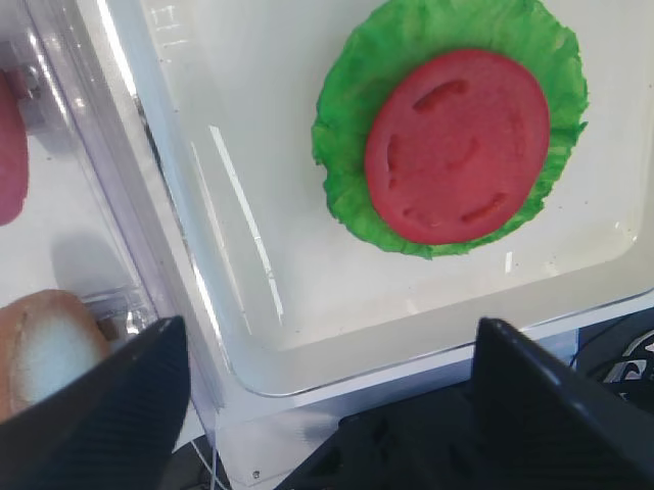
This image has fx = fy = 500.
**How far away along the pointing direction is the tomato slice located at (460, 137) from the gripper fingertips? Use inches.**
3.9 in

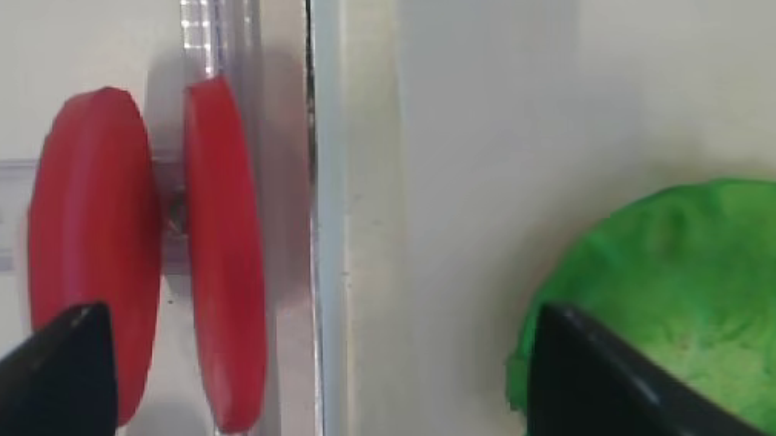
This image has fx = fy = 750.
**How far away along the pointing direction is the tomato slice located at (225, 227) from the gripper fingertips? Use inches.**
1.2 in

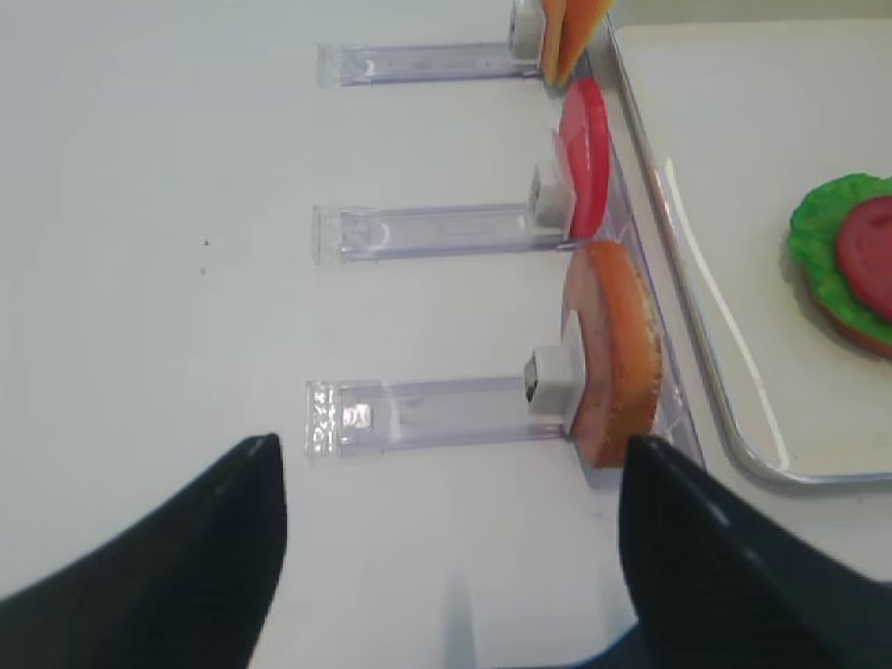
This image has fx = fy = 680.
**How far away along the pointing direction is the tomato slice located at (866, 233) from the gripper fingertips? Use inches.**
9.8 in

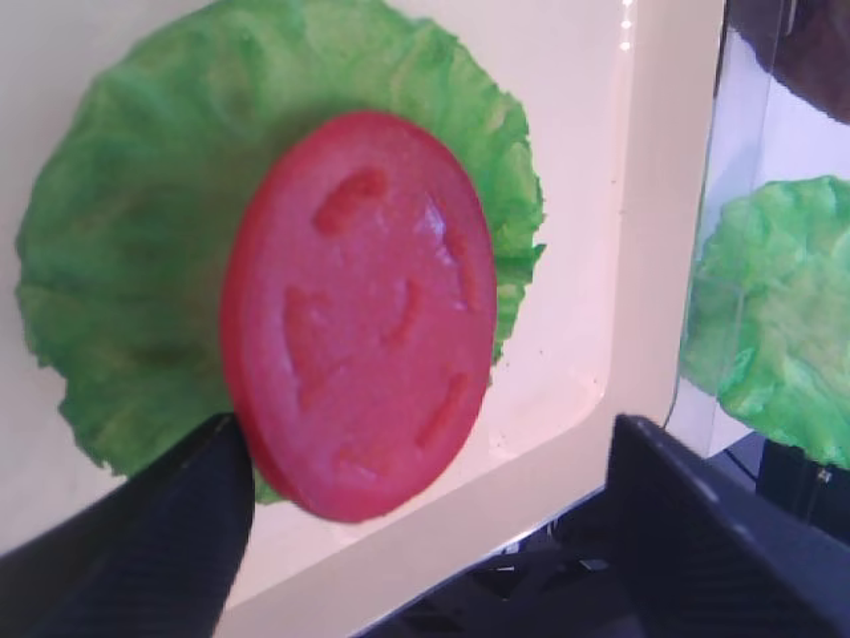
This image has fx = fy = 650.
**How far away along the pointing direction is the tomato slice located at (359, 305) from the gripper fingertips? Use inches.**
0.3 in

